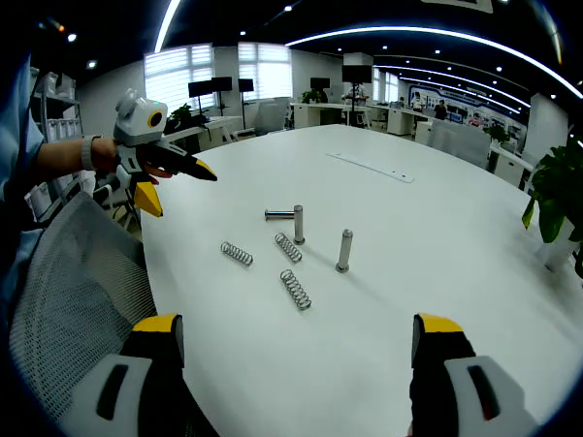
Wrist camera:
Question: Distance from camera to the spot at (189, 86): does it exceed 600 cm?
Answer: no

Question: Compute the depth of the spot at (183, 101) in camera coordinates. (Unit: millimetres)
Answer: about 3388 mm

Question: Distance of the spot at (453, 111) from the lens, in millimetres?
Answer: about 4409 mm

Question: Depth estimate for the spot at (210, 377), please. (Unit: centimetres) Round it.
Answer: about 14 cm

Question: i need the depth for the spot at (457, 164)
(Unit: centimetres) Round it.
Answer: about 64 cm

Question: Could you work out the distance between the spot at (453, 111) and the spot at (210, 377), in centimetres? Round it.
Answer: about 776 cm

